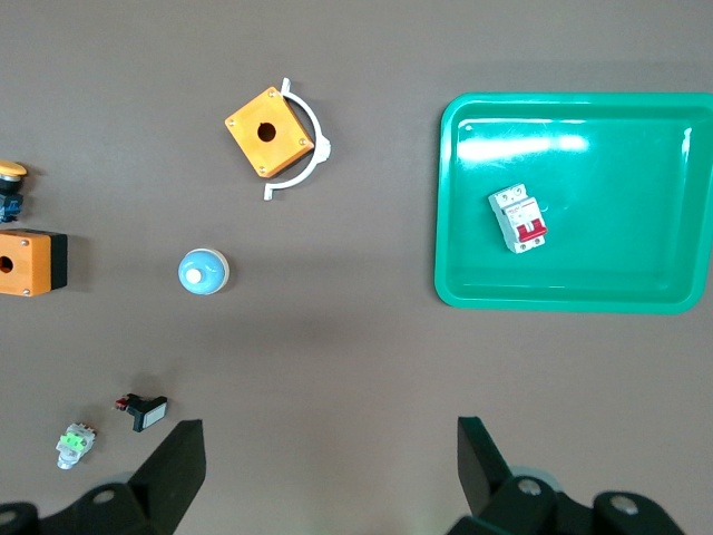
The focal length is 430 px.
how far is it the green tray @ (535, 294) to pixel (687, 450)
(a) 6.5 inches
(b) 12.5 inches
b
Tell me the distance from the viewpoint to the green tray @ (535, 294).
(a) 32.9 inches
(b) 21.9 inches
b
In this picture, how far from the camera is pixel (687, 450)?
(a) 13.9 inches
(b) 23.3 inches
b
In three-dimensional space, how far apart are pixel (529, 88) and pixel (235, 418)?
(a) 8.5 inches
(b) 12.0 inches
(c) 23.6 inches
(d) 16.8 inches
c
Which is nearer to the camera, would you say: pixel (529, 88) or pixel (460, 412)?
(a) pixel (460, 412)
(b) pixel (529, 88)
b
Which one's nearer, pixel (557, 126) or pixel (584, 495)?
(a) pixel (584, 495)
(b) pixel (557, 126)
b
